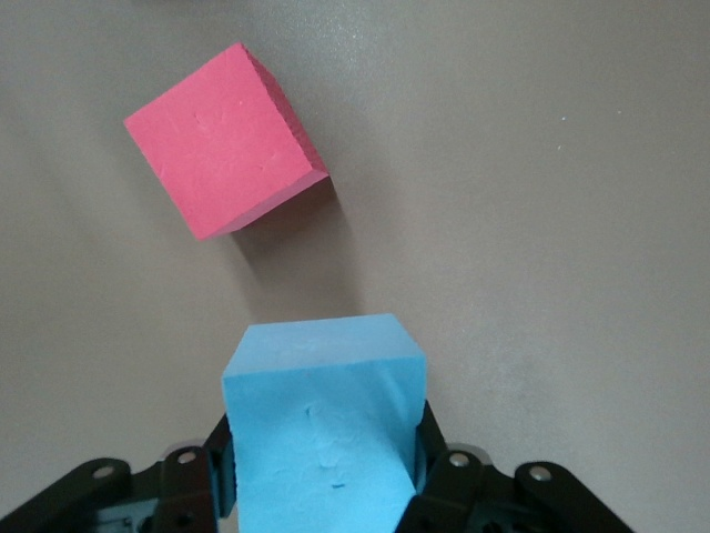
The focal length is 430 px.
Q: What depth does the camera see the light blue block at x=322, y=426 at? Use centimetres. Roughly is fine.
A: Relative to the camera, the light blue block at x=322, y=426 sits at a depth of 13 cm.
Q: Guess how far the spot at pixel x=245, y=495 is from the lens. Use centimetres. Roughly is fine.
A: The range from the camera to the spot at pixel x=245, y=495 is 13 cm.
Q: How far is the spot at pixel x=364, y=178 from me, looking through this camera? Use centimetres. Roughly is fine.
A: The range from the camera to the spot at pixel x=364, y=178 is 24 cm.
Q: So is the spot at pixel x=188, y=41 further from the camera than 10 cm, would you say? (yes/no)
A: yes
